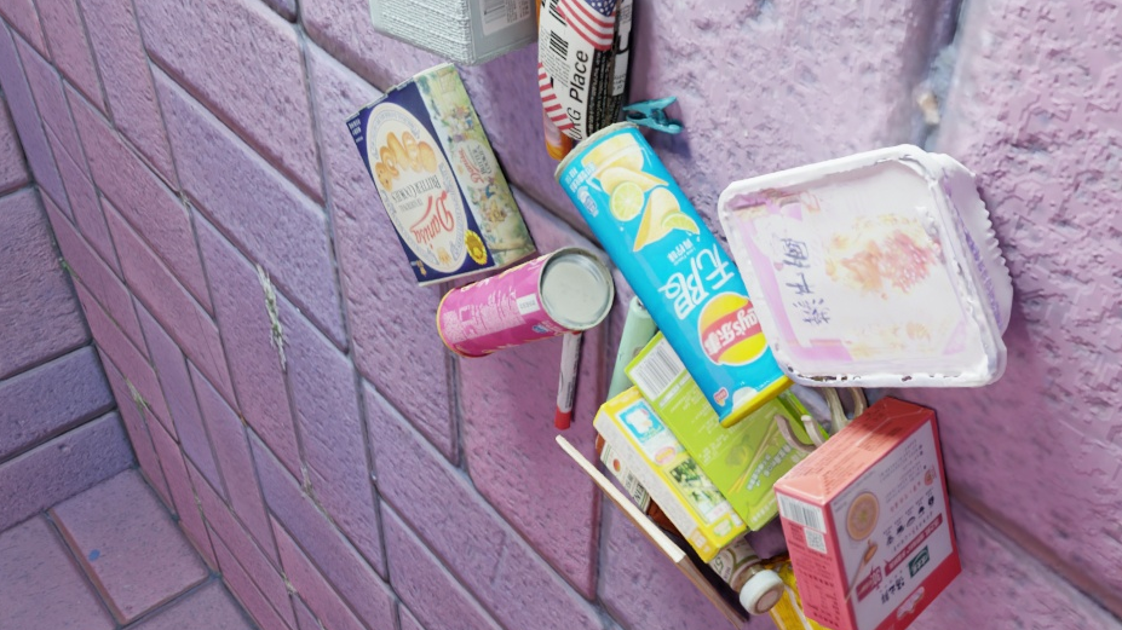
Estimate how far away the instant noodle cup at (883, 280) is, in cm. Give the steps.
Edge pixels: (737, 265), (1007, 267)
True span parallel to the image plane ≈ 15.6 cm
Span in the image = sqrt((1007 - 737)^2 + (267 - 265)^2) = 270 px
Focal length ≈ 1110 px
Distance from the camera = focal length * true span / span in the image = 1110 * 15.6 / 270 = 64.1 cm
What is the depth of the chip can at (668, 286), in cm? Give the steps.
Edge pixels: (588, 136), (766, 400)
True span parallel to the image plane ≈ 21.7 cm
Span in the image = sqrt((766 - 588)^2 + (400 - 136)^2) = 318 px
Distance from the camera = focal length * true span / span in the image = 1110 * 21.7 / 318 = 75.7 cm
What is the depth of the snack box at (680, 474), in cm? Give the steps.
Edge pixels: (603, 405), (722, 549)
True span parallel to the image plane ≈ 14.3 cm
Span in the image = sqrt((722 - 603)^2 + (549 - 405)^2) = 187 px
Distance from the camera = focal length * true span / span in the image = 1110 * 14.3 / 187 = 84.9 cm
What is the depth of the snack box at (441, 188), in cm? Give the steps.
Edge pixels: (402, 82), (489, 273)
True span parallel to the image plane ≈ 19.4 cm
Span in the image = sqrt((489 - 402)^2 + (273 - 82)^2) = 210 px
Distance from the camera = focal length * true span / span in the image = 1110 * 19.4 / 210 = 102.5 cm
